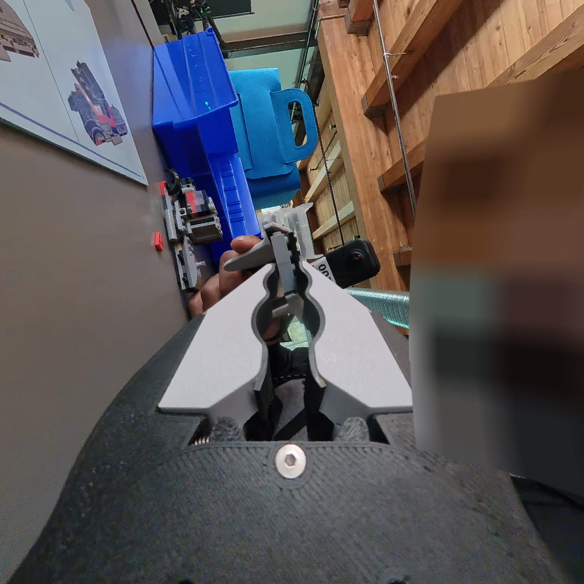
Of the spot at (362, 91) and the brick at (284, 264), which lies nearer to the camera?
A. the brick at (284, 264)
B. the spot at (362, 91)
A
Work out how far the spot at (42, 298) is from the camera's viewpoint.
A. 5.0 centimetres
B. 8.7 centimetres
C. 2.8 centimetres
B
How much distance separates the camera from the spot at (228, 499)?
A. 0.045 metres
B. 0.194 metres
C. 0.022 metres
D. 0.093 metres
A
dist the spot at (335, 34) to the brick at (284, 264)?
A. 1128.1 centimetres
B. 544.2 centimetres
B
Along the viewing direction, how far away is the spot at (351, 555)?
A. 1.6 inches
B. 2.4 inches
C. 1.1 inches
A
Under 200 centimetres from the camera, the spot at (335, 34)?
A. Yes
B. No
B
